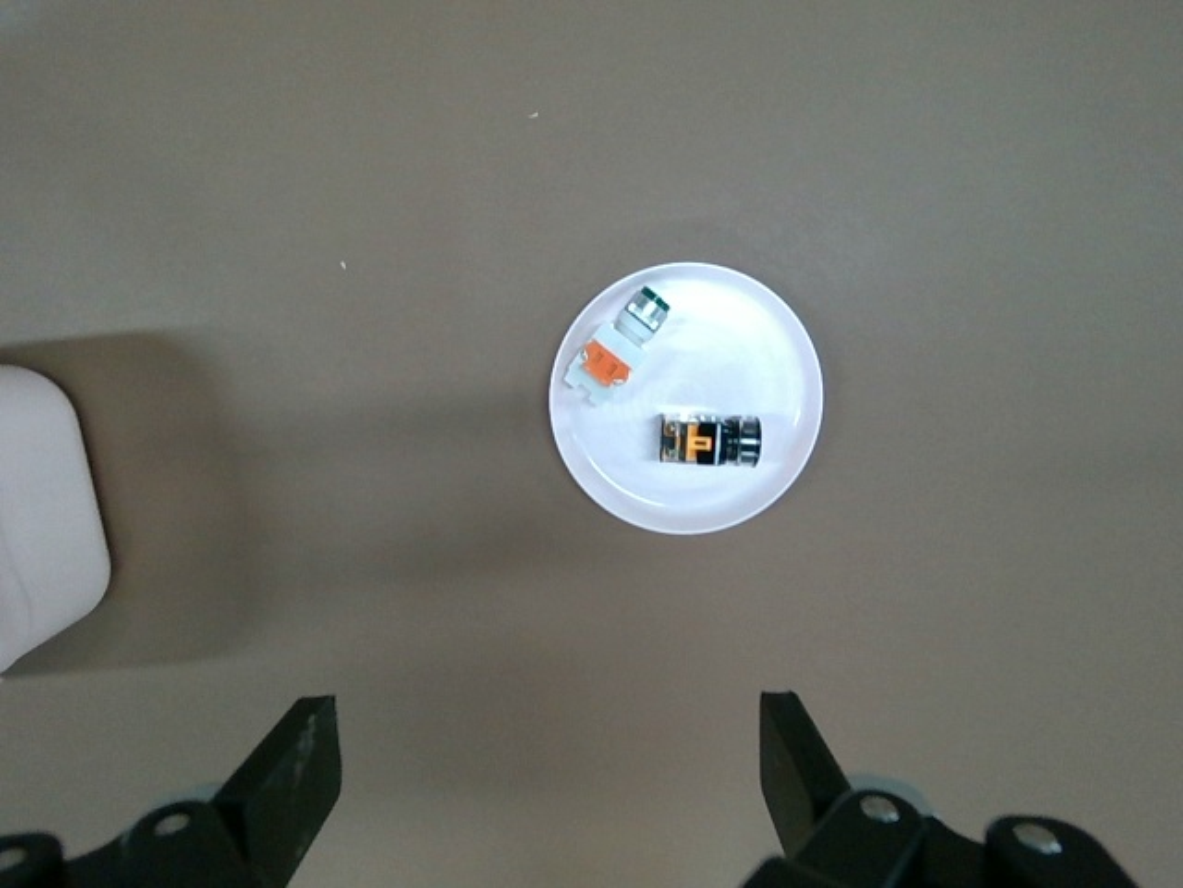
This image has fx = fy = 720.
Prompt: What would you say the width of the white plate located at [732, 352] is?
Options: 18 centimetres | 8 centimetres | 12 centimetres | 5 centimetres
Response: 18 centimetres

